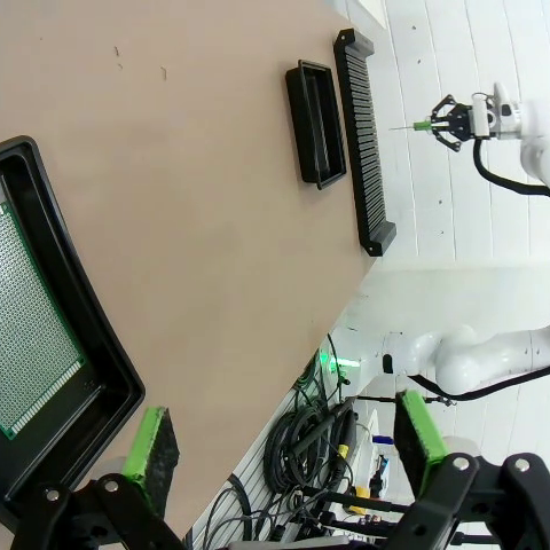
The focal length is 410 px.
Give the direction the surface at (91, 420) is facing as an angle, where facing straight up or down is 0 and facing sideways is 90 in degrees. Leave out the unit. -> 69
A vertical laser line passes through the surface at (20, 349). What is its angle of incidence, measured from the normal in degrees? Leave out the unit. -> 1
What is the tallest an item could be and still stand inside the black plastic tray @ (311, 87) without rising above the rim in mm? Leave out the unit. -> 24
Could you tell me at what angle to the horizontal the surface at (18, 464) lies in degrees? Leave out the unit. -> 1
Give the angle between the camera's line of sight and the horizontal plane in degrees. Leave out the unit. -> 28
